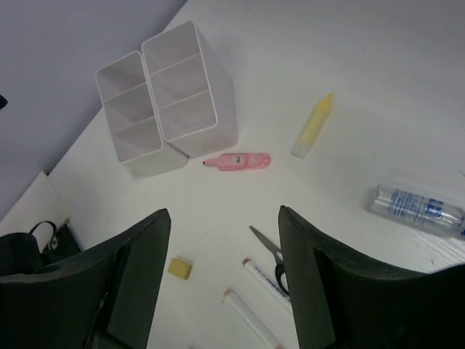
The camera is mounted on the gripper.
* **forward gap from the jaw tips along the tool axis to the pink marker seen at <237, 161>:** 217 mm
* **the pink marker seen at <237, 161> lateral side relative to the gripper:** Right
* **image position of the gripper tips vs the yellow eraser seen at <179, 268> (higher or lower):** Higher
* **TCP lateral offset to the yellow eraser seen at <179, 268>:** 75 mm to the left
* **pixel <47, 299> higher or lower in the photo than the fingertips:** Lower
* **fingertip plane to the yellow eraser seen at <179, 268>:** 88 mm
